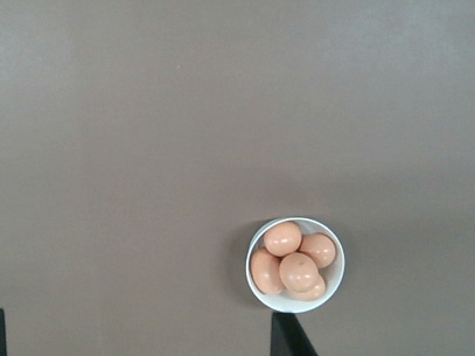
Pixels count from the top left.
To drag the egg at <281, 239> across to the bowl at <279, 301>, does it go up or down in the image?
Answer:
Down.
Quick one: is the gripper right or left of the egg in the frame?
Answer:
Left.
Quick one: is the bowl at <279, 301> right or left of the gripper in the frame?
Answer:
Right.
